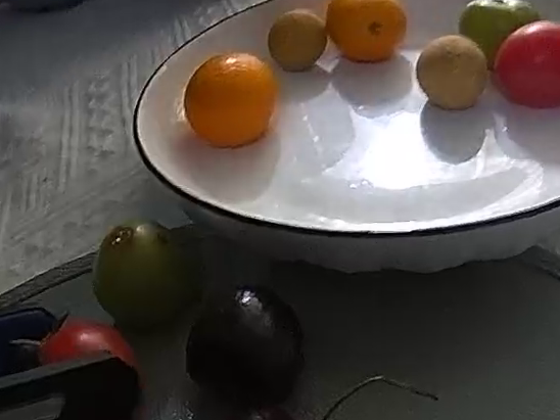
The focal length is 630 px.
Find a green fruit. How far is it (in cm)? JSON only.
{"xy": [144, 278], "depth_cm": 16.4}
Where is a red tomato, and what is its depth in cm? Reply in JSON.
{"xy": [542, 65], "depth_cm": 18.8}
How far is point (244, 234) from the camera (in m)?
0.156
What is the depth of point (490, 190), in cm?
17.9
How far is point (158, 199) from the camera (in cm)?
22.2
